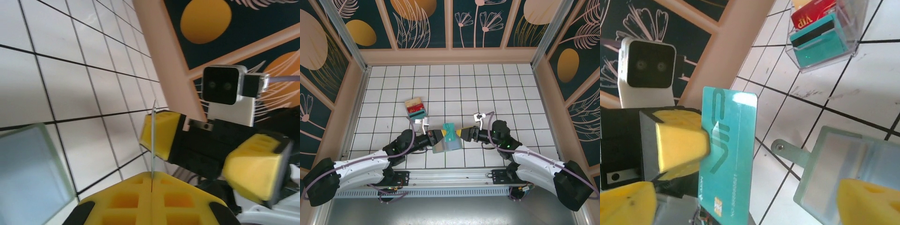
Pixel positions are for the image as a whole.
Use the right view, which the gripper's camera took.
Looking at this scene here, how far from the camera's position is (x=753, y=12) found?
2.332 feet

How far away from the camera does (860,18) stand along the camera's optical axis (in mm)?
309

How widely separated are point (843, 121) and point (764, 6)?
22.46 inches

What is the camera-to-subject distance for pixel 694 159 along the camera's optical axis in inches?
5.70

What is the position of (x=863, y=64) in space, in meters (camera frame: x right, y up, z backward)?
(0.143, 0.060, -0.282)

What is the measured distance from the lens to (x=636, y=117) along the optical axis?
0.608ft

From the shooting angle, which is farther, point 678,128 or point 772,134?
point 772,134

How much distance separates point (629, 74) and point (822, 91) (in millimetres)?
252

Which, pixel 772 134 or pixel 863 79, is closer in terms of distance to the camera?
pixel 863 79

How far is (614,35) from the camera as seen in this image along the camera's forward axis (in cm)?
60.0

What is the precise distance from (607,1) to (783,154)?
0.626 m

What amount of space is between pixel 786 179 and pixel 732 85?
0.416 m

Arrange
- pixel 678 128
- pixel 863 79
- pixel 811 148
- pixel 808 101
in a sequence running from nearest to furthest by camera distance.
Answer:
pixel 678 128 < pixel 863 79 < pixel 811 148 < pixel 808 101

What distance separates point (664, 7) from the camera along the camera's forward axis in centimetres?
62.7

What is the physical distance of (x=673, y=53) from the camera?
20.4cm

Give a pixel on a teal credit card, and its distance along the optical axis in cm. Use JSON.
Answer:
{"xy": [727, 164], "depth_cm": 13.0}

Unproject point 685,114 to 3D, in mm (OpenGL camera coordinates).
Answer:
(-55, -2, -185)

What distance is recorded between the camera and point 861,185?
8.3 centimetres
